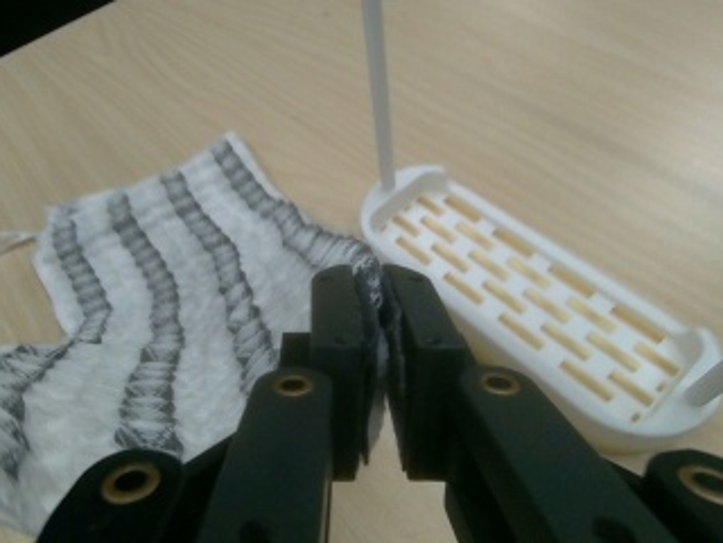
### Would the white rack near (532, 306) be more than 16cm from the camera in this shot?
Yes.

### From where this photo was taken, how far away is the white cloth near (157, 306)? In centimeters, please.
24.5cm.

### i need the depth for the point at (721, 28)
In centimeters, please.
34.9cm.

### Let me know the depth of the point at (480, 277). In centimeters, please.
23.8cm.

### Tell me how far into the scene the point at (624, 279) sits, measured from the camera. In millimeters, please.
245mm.

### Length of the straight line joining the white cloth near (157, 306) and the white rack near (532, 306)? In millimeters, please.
182mm.

